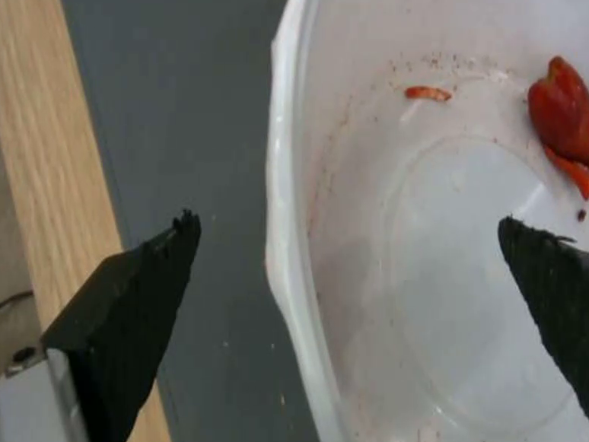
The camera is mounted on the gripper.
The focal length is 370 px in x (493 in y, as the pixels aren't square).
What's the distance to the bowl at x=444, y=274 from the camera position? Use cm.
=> 17.7
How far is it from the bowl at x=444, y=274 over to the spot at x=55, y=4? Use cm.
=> 20.6
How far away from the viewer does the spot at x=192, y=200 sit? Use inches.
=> 6.6
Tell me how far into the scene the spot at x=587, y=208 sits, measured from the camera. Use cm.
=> 19.4
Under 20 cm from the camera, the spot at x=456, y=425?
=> Yes
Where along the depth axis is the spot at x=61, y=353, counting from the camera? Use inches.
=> 2.8
